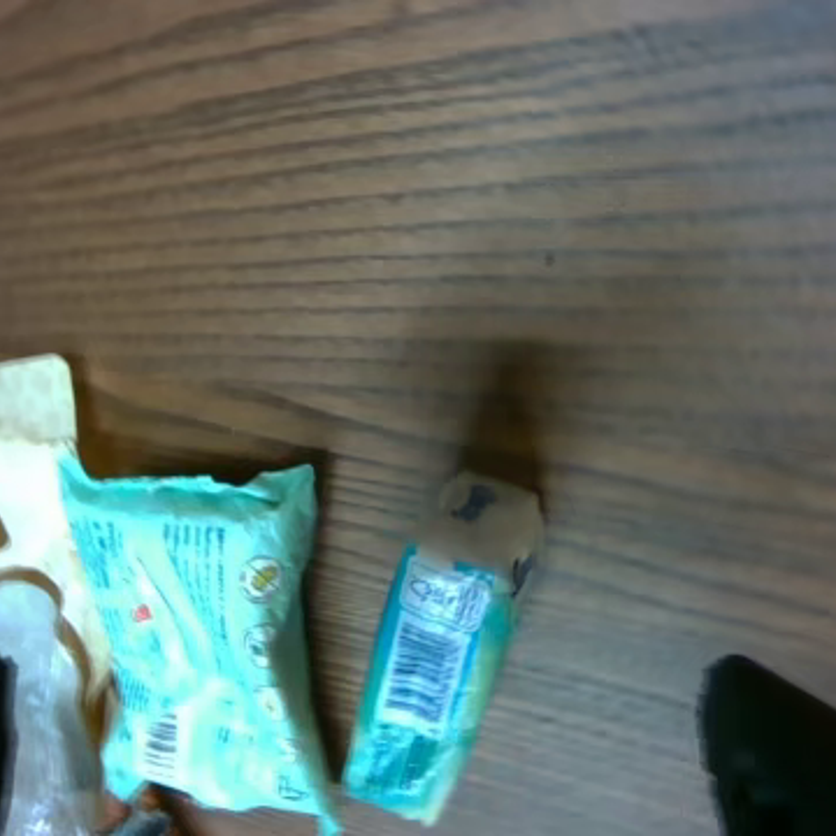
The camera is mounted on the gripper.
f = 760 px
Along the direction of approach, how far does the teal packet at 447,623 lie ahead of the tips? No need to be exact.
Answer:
6 cm
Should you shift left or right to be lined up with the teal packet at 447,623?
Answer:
Right
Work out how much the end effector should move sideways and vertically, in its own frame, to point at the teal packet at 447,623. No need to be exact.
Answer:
1 cm right, then 4 cm down
